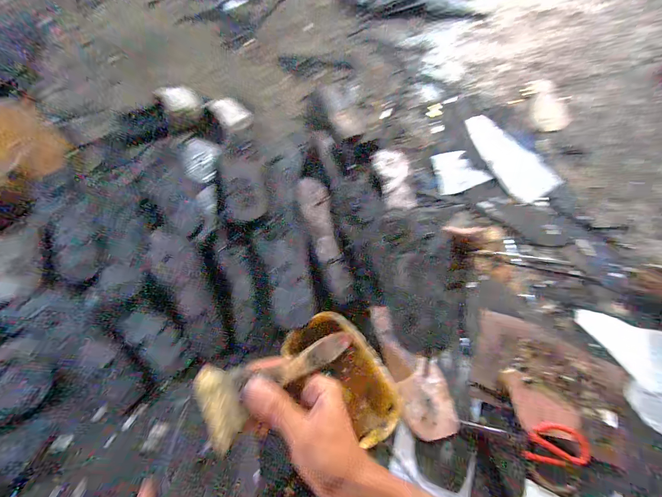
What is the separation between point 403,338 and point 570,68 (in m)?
1.04

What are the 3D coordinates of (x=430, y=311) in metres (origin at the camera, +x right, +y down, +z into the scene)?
(0.187, 0.118, 0.545)

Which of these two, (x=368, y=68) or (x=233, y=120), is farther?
(x=368, y=68)

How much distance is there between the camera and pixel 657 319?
1.978 ft

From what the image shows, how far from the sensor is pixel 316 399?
10.45 inches

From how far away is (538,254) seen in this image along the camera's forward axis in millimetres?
667

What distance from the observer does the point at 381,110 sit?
2.711 ft

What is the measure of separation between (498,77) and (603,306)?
0.74 m

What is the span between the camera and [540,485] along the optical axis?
0.46 metres

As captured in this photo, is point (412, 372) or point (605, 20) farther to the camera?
point (605, 20)

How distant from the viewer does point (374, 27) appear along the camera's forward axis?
972mm

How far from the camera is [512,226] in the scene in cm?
69.5

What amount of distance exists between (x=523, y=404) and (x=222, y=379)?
500mm

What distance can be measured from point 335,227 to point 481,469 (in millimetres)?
463

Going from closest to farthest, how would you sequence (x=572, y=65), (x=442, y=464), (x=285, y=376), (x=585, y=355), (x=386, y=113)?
(x=285, y=376) < (x=442, y=464) < (x=585, y=355) < (x=386, y=113) < (x=572, y=65)

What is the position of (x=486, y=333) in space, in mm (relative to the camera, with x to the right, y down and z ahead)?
(293, 160, 544)

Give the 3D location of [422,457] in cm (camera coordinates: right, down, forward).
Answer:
(14.5, 33.2, 46.1)

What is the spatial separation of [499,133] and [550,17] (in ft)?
2.08

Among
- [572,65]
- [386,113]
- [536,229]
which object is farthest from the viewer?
[572,65]

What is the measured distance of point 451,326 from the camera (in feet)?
1.77

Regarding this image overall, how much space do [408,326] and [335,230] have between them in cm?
22.4

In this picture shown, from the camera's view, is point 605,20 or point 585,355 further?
point 605,20

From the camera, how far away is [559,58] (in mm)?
930
